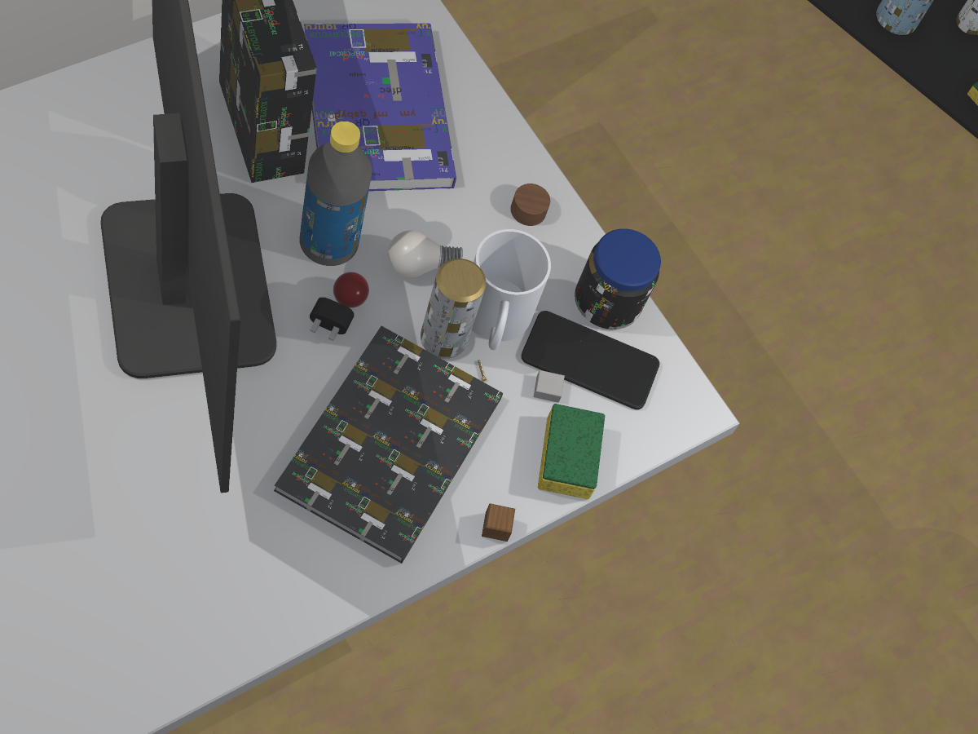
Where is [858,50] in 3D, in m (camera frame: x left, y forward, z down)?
(-0.753, 3.254, -0.645)

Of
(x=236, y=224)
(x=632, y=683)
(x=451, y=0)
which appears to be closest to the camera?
(x=236, y=224)

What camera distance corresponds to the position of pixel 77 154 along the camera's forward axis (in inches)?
71.45

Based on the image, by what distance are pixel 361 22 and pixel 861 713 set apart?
138.9cm

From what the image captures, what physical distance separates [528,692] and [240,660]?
100.7 centimetres

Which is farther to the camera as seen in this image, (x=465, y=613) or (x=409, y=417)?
(x=465, y=613)

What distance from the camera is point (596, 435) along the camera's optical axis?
5.649ft

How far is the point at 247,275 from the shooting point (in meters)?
1.768

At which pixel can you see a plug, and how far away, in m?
[331, 316], 1.744 m

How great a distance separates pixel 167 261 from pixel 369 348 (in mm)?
239

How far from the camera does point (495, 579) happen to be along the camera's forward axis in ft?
8.493

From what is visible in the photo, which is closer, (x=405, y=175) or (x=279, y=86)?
(x=279, y=86)

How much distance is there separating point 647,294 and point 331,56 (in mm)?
487

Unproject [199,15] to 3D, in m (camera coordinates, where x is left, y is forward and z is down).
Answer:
(0.367, 2.024, -0.445)

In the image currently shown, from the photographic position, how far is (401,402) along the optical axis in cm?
172.2

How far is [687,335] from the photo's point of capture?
9.405ft

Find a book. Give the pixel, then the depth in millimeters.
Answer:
[385, 100], 1895 millimeters

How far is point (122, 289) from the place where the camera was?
1734mm

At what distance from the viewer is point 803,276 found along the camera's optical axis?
2.970 meters
